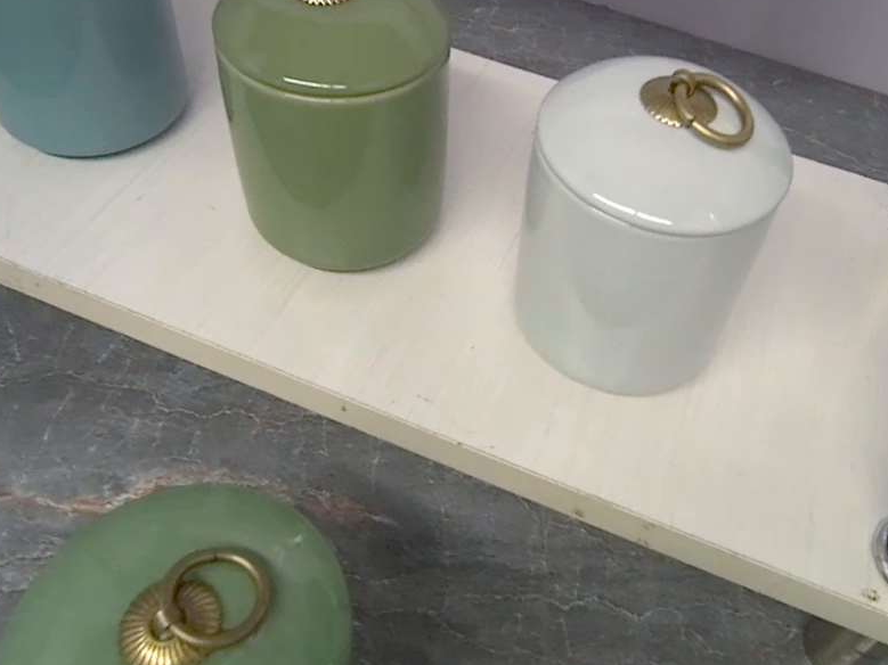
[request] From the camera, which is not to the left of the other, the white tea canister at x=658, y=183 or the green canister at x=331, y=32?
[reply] The white tea canister
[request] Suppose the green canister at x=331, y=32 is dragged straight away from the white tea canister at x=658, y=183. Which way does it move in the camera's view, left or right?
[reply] Left
